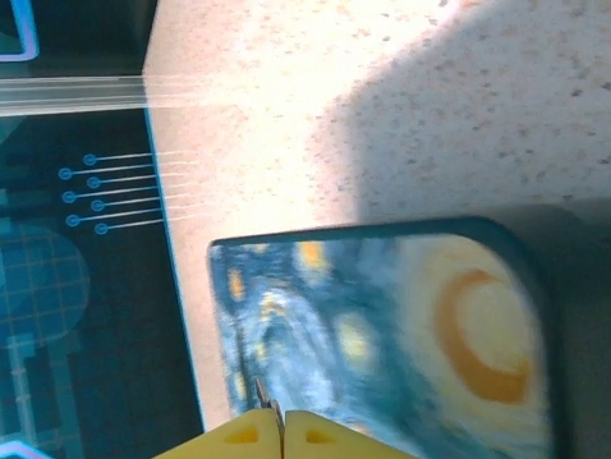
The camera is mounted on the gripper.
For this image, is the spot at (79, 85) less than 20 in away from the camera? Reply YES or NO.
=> NO
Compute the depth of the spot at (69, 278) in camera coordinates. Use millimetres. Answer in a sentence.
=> The z-distance from the camera to the spot at (69, 278) is 722 mm.
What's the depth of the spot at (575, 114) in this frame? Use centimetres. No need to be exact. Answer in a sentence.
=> The camera is separated from the spot at (575, 114) by 14 cm.
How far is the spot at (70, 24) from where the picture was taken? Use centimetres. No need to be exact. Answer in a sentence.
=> The spot at (70, 24) appears at a camera distance of 61 cm.
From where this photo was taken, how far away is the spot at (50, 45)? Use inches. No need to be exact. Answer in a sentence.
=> The distance between the lens and the spot at (50, 45) is 25 in.
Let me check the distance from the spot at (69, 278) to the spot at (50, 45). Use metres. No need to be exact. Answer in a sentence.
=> As the crow flies, the spot at (69, 278) to the spot at (50, 45) is 0.32 m.
